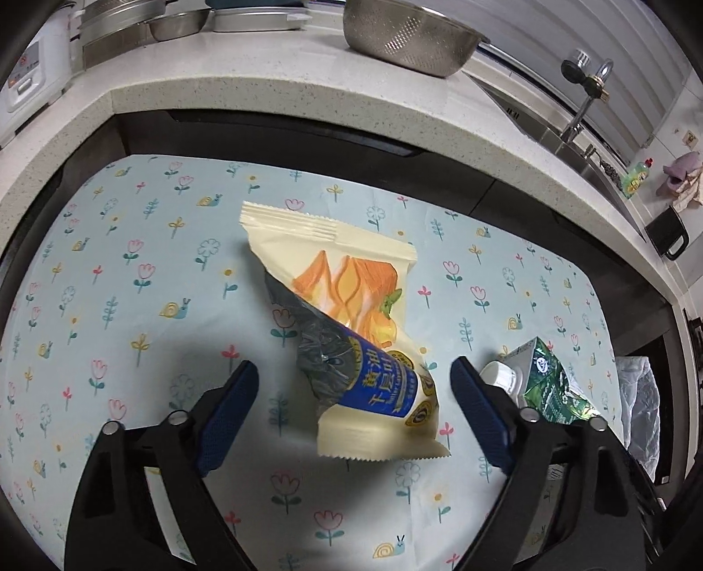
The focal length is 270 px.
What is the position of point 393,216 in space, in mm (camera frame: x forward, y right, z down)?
(225, 35, -59)

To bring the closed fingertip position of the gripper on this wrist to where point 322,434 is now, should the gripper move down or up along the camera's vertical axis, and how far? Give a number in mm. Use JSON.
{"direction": "down", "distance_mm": 20}

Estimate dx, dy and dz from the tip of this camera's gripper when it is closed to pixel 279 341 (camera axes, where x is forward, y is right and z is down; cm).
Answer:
(2.1, -4.2, -0.2)

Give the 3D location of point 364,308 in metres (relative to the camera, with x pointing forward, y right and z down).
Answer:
(0.134, 0.006, 0.011)

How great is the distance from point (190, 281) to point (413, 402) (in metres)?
0.152

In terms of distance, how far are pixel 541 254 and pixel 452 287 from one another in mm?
162

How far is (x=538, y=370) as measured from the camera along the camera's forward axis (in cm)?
12.4

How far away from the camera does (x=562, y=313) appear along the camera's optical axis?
0.221 m

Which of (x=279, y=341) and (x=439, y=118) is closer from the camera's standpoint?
(x=279, y=341)

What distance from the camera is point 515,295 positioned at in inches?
8.41

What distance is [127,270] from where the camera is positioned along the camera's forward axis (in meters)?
0.147

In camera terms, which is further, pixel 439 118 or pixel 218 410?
pixel 439 118

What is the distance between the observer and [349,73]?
9.26 inches

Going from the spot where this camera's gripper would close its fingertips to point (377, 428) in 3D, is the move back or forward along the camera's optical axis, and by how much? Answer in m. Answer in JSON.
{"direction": "back", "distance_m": 0.026}

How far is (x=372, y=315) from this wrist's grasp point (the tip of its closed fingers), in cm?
2.4

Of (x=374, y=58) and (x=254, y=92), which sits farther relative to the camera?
(x=374, y=58)

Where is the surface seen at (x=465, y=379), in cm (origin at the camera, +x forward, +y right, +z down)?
(9.5, 4.4, 3.7)

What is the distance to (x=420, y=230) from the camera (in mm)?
224

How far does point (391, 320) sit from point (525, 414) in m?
0.093

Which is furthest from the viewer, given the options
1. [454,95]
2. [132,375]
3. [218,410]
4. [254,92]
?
[454,95]

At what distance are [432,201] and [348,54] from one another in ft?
0.888

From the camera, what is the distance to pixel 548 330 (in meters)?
0.203

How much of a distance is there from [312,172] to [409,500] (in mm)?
305

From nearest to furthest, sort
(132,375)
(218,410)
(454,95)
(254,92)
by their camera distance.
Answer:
(218,410), (132,375), (254,92), (454,95)

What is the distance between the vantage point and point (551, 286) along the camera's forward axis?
0.237m

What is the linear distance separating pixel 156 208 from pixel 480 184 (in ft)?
1.127

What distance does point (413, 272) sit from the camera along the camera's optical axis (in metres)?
0.198
